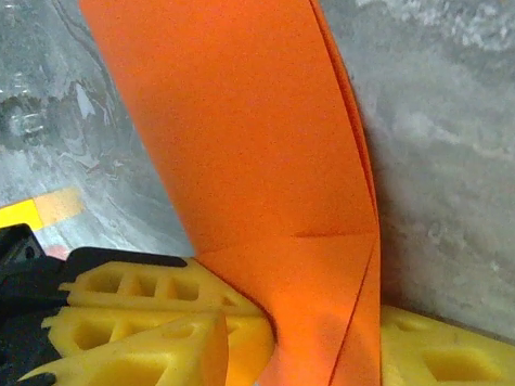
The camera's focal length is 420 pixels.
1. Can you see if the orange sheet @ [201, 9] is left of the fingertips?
Yes
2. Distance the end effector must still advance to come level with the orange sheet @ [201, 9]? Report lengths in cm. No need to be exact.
5
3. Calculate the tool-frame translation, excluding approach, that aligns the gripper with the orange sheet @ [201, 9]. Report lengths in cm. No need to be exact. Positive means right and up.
(-2, 6)
